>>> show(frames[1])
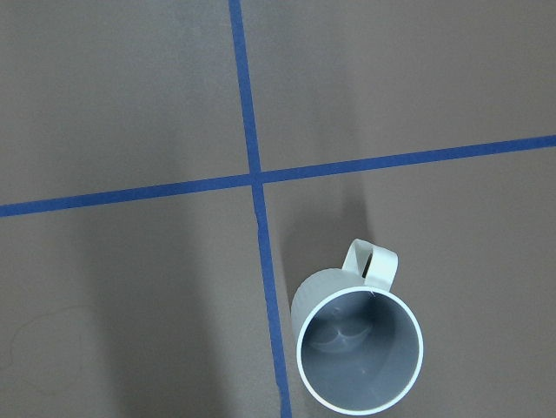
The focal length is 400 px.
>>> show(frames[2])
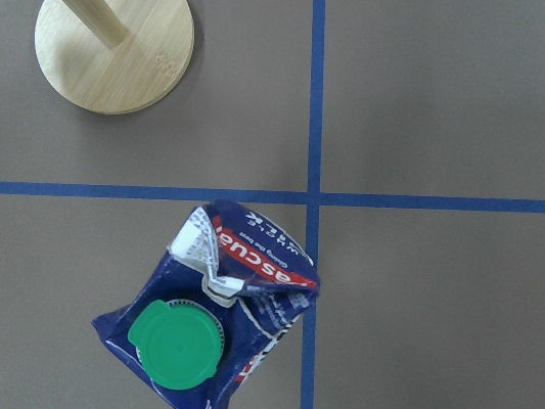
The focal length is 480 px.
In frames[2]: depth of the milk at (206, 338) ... 7.0 inches.
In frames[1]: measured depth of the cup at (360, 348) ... 13.4 inches.
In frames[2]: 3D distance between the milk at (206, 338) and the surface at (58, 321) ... 9.6 inches.
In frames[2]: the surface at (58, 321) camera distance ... 14.6 inches.
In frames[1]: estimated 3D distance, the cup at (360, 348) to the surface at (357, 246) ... 3.4 inches.
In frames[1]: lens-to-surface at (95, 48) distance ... 13.5 inches.
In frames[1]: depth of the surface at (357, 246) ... 13.2 inches.
